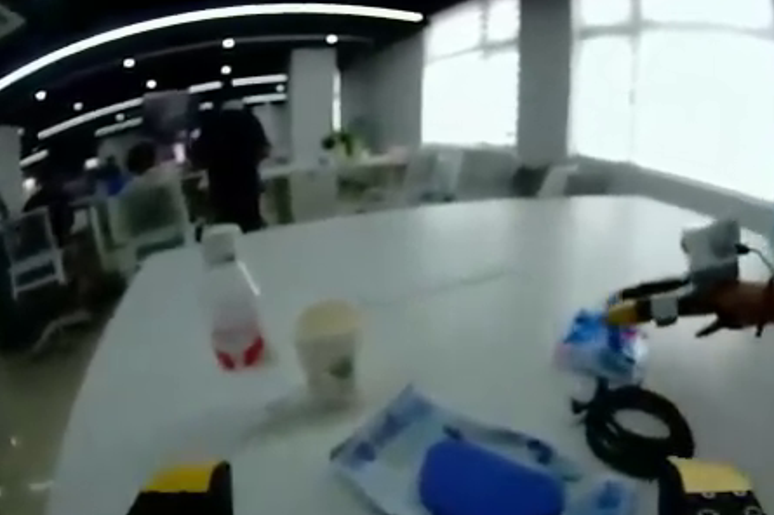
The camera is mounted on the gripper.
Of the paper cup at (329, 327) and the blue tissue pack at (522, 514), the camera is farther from the paper cup.
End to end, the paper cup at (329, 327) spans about 0.10 metres.
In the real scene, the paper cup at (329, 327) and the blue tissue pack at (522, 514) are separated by 0.22 metres, point to point.
